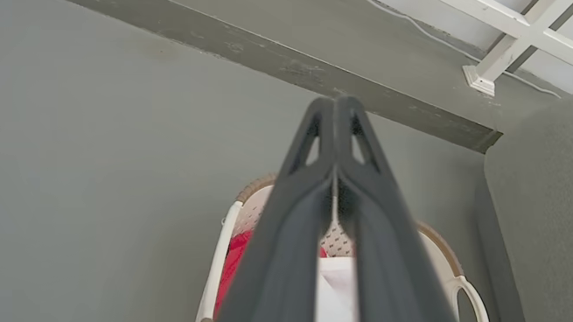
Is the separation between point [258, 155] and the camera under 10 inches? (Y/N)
N
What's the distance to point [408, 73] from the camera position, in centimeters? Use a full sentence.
In camera coordinates, point [408, 73] has a depth of 84.9 centimeters.
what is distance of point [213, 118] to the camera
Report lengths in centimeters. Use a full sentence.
Point [213, 118] appears at a camera distance of 67.8 centimeters.
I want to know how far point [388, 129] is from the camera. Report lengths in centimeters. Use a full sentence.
Point [388, 129] lies at roughly 83.4 centimeters from the camera.
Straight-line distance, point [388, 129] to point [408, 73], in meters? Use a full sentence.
The distance of point [388, 129] from point [408, 73] is about 0.126 meters.
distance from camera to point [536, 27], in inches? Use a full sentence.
The camera sees point [536, 27] at a depth of 32.2 inches.
